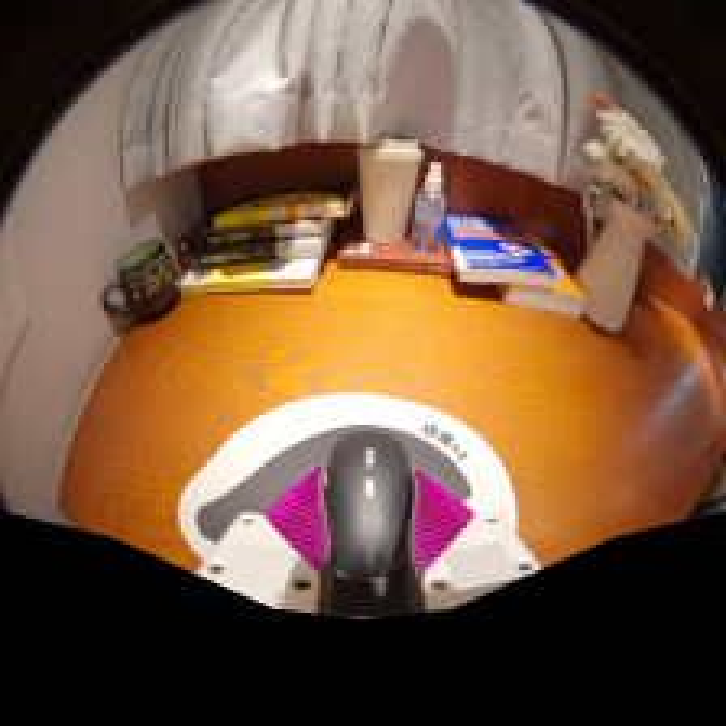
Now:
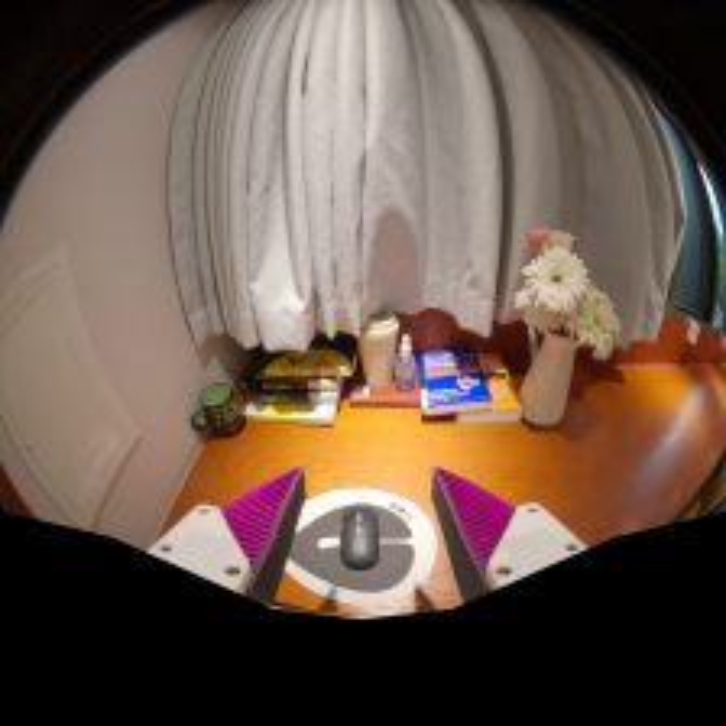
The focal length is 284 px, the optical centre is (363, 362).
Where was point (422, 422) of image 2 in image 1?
[455, 295]
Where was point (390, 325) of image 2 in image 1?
[412, 148]
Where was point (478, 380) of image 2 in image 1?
[529, 250]
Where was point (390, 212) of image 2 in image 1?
[426, 22]
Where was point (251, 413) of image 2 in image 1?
[189, 282]
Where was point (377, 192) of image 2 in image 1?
out of view
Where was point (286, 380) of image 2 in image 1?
[244, 229]
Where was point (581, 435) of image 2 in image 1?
[642, 355]
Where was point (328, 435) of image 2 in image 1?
[304, 306]
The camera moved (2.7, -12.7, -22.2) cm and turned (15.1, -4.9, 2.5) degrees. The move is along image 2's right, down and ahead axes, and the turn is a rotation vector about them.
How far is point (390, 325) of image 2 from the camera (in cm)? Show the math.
In image 1: (412, 148)
Lens distortion: too large to triangulate
Depth: about 56.9 cm
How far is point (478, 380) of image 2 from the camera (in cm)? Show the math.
In image 1: (529, 250)
Lens distortion: too large to triangulate
Depth: about 58.3 cm
